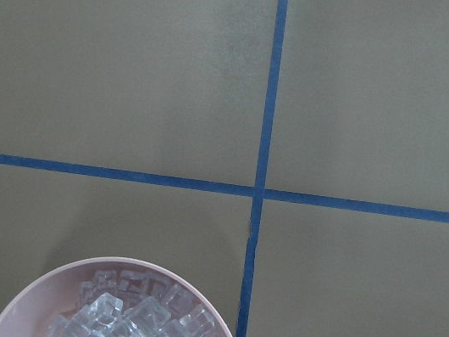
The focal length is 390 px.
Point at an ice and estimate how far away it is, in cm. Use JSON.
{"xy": [177, 300], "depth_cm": 32.4}
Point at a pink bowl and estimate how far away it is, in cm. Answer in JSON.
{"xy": [17, 333], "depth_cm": 31.8}
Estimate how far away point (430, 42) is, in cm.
39.5
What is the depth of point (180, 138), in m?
0.399
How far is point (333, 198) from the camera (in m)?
0.384
